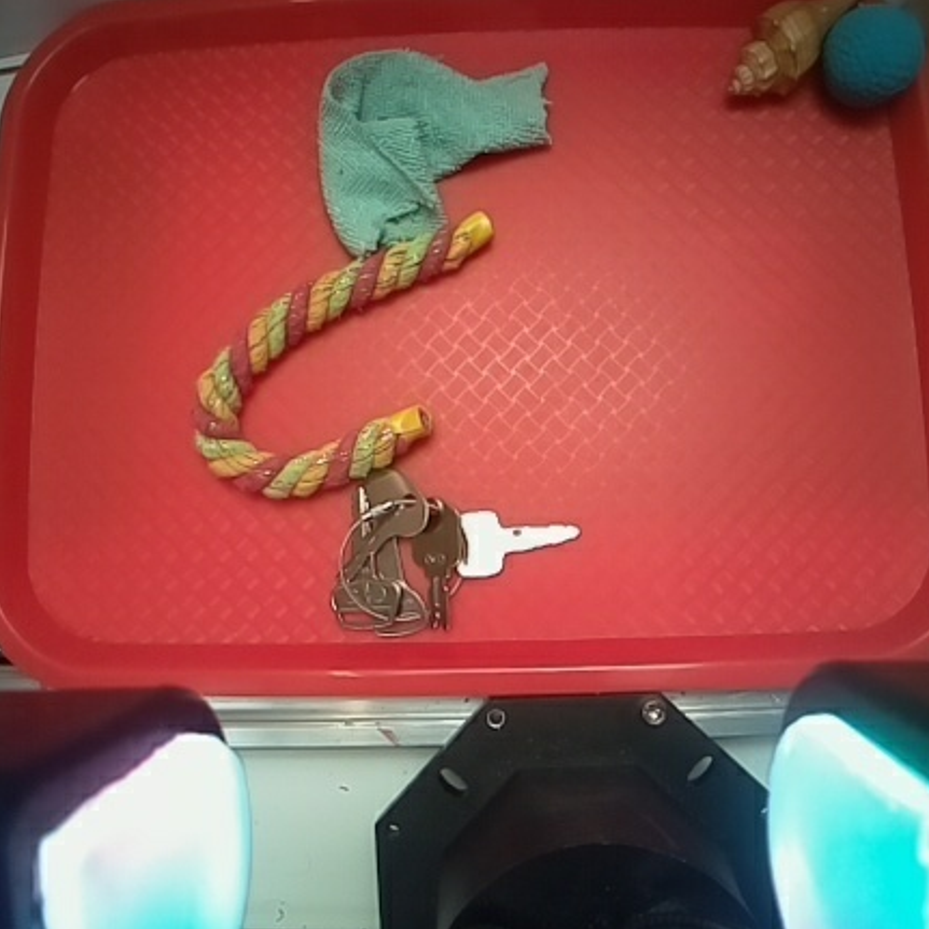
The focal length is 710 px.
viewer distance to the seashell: 10.7 inches
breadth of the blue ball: 1.6 inches
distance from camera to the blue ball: 10.4 inches
